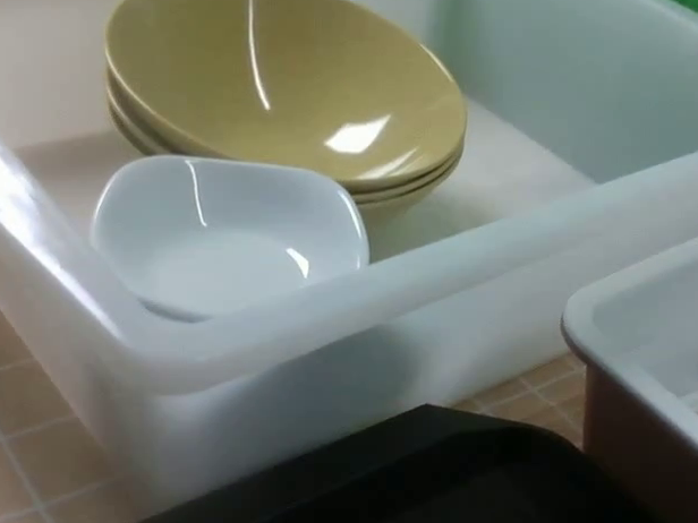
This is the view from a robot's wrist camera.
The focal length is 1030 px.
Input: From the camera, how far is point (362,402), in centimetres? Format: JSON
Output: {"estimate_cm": 51.6}
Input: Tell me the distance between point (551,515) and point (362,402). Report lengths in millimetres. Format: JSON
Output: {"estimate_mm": 118}
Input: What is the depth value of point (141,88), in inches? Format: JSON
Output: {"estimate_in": 26.1}
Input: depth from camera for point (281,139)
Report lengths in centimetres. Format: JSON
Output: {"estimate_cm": 70.2}
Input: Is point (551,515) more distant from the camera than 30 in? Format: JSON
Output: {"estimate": false}
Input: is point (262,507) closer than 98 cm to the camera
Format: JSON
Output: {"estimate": true}
